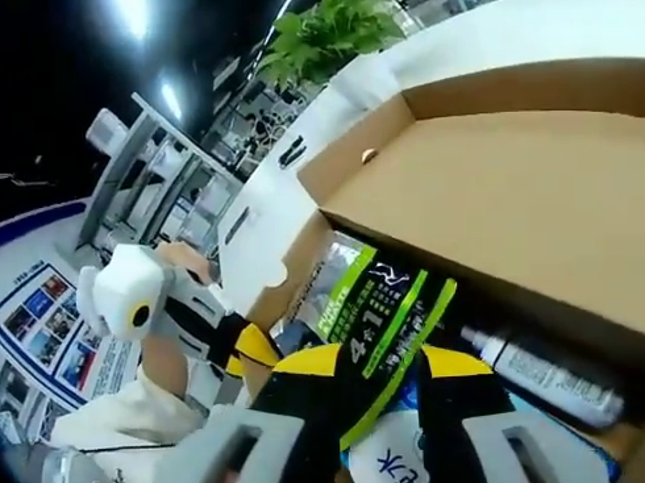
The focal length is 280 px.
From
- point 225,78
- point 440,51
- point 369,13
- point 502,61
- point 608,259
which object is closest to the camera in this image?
point 608,259

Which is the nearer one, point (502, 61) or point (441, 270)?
point (441, 270)

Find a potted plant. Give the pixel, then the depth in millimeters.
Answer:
[323, 26], 481 millimeters

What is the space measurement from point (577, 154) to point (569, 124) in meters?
0.04

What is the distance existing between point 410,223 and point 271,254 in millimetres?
449

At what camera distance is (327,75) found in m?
0.56

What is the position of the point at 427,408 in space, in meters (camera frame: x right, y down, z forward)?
(0.031, 0.056, 0.074)

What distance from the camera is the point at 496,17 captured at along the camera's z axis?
16.01 inches

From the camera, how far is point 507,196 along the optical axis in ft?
0.37

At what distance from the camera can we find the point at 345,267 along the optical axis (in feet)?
0.70

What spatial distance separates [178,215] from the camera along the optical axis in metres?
3.33

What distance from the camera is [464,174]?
0.15 metres

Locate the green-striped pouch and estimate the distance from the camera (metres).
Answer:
(382,311), 0.156 metres

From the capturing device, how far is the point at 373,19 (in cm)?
46.3

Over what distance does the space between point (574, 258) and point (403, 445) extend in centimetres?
11.0

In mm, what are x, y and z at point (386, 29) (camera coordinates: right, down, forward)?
(123, -482, 483)

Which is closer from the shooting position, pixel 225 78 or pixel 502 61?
pixel 502 61

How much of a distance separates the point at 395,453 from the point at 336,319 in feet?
0.33

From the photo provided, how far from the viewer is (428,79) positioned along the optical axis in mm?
469

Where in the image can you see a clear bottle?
(542, 370)
